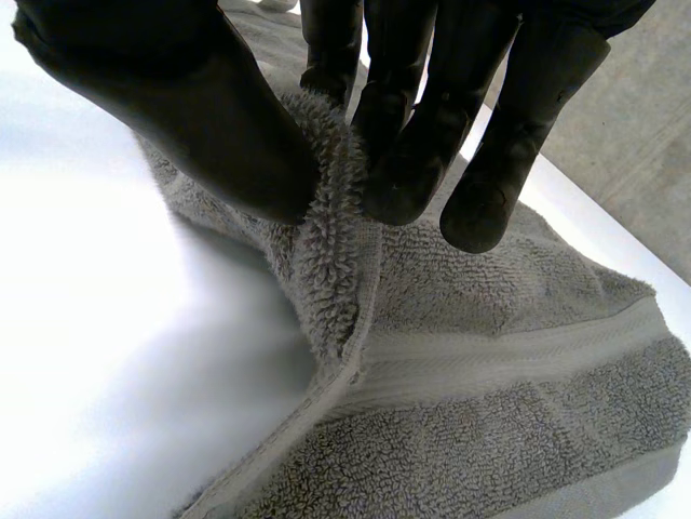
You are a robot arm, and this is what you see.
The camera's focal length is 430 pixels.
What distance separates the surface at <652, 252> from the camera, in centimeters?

Looks like 58.3 centimeters.

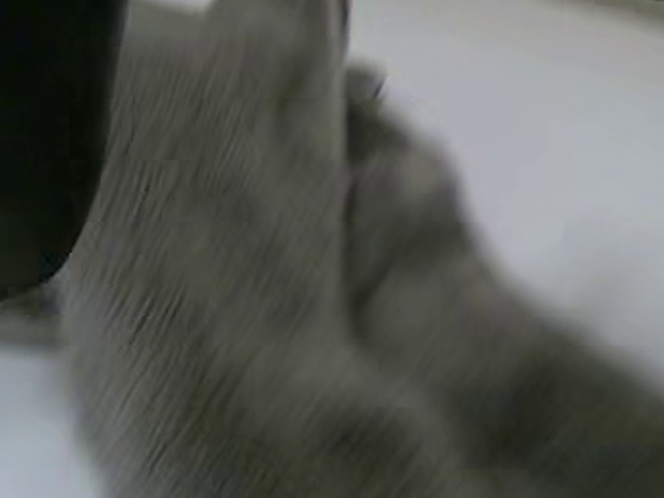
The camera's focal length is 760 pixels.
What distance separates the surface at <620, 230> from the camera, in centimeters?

Looks like 35.0 centimeters.

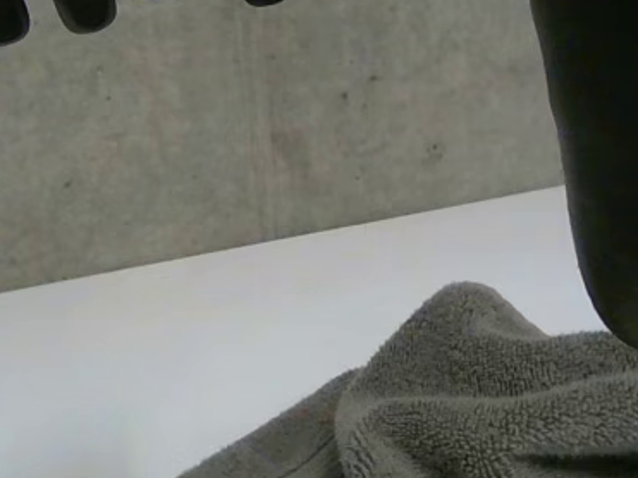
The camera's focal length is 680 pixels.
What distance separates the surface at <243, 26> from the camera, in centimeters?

Looks like 68.7 centimeters.

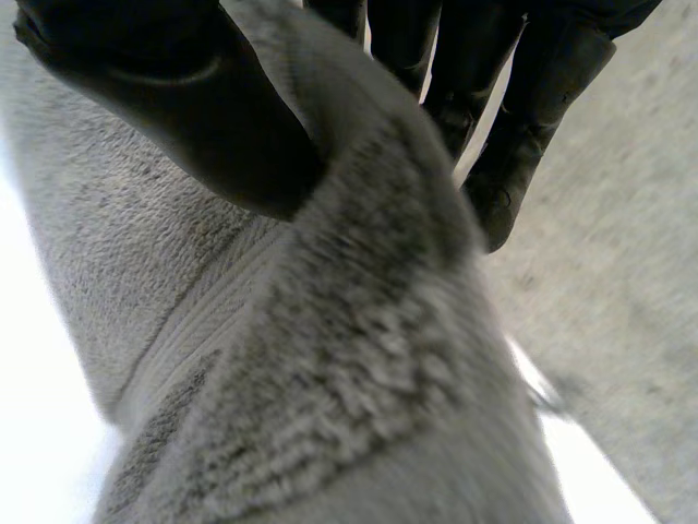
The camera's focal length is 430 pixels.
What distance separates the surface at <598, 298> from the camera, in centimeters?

Looks like 58.0 centimeters.

